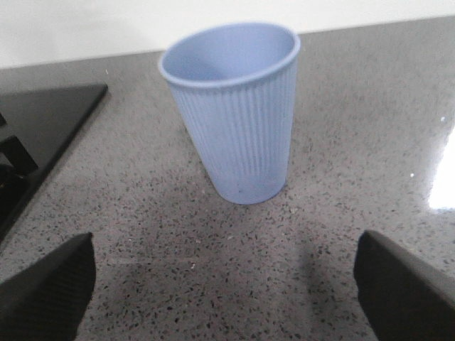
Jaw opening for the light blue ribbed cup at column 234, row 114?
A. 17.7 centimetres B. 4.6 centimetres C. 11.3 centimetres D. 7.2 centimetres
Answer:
D. 7.2 centimetres
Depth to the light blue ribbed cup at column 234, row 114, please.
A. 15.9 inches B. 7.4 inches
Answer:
B. 7.4 inches
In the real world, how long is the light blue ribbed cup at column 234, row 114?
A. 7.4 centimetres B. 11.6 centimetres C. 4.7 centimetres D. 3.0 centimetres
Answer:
B. 11.6 centimetres
